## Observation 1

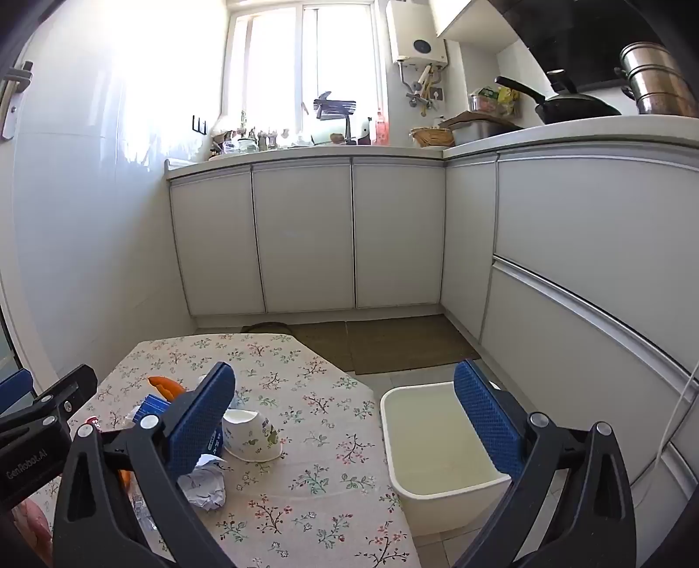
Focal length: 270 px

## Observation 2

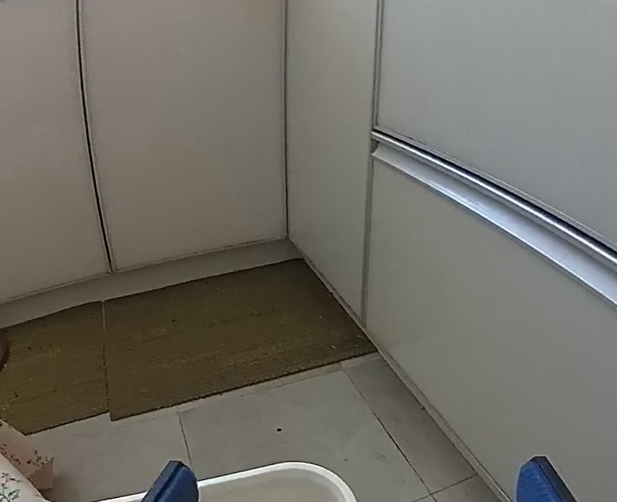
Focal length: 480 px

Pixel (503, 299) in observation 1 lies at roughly 703 mm from the camera.
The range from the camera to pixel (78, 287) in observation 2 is 984 mm.
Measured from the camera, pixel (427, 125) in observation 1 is 1407 mm away.
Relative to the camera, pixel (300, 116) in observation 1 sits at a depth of 1455 mm.
